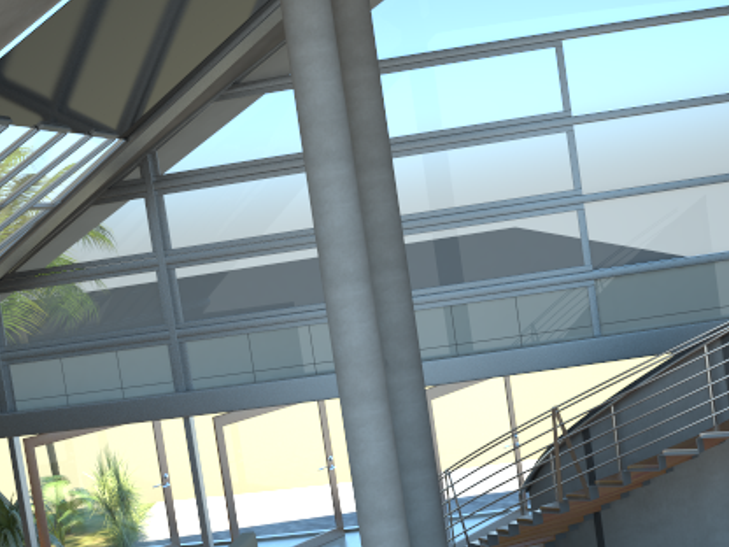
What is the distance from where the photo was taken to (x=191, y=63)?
16.2 m

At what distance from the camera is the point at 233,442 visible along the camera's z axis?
60.2ft

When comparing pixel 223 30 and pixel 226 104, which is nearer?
pixel 223 30

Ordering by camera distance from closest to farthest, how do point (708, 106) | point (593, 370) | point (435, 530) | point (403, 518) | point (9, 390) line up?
point (403, 518), point (435, 530), point (708, 106), point (9, 390), point (593, 370)

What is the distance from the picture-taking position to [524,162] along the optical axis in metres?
17.9

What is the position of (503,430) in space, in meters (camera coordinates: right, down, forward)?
(1.74, 1.96, 19.31)

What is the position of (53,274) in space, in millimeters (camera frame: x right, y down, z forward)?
(-3799, 16, 19031)

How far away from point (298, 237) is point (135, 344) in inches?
96.3

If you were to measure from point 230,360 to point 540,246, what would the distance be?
3.93m

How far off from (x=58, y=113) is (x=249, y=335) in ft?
15.7

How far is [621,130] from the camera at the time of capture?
58.5ft

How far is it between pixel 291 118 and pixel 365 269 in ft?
21.9

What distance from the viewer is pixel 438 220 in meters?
18.0

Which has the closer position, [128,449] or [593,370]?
[128,449]

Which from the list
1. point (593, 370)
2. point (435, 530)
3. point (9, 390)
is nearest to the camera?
point (435, 530)

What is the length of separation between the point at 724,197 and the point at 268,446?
20.2 feet

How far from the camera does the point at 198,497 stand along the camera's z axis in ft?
61.3

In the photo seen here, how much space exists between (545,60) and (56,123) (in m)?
5.93

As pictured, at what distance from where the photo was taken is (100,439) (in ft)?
64.8

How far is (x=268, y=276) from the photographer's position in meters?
18.4

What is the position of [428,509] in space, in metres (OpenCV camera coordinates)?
(0.59, 2.17, 14.18)

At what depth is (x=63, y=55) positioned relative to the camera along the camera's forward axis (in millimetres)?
13094

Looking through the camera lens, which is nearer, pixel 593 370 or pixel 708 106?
pixel 708 106
